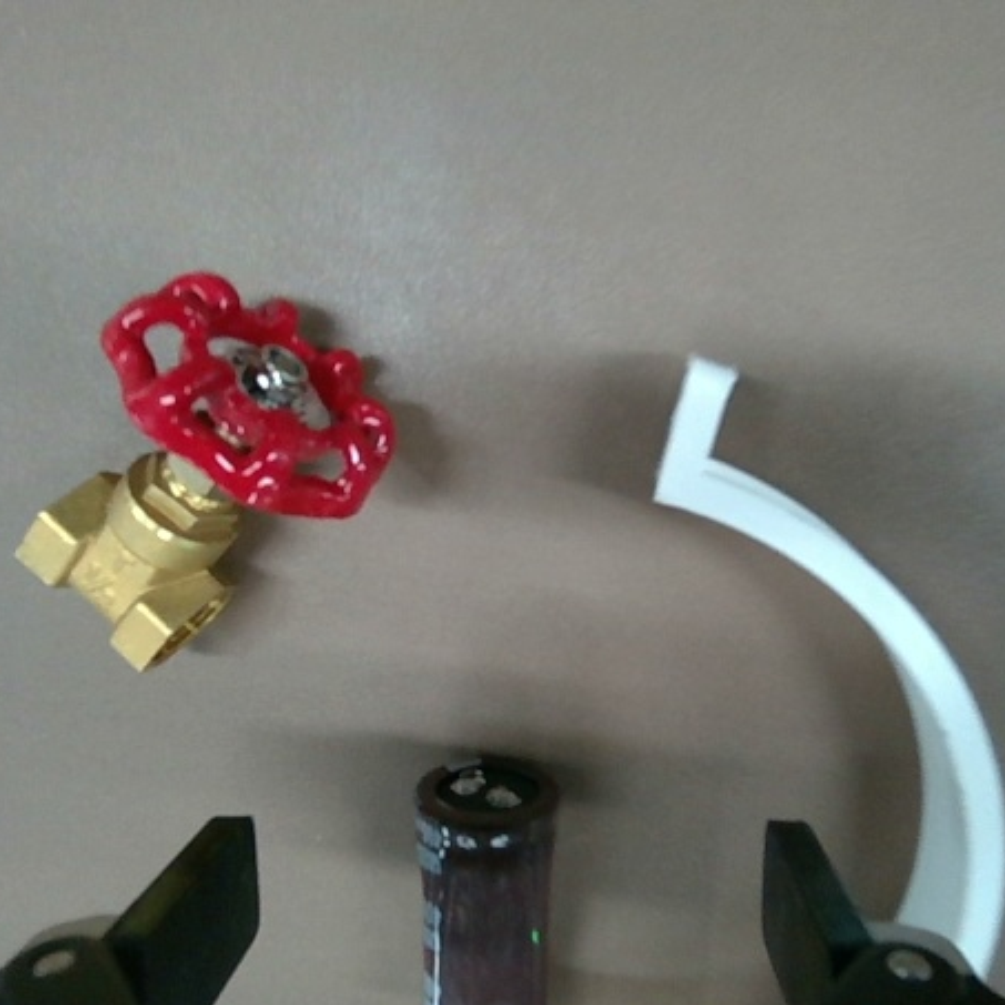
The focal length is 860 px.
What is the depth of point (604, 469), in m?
0.175
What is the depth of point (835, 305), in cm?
16.6
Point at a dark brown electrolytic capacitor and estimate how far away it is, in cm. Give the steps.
Location: (486, 910)
Endpoints: (422, 909), (549, 909)
Apparent span = 549 − 422 = 127 px
Actual span ≈ 2.6 cm
Depth = focal length × actual span / apparent span = 860 × 2.6 / 127 = 17.6 cm
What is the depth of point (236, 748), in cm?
19.4
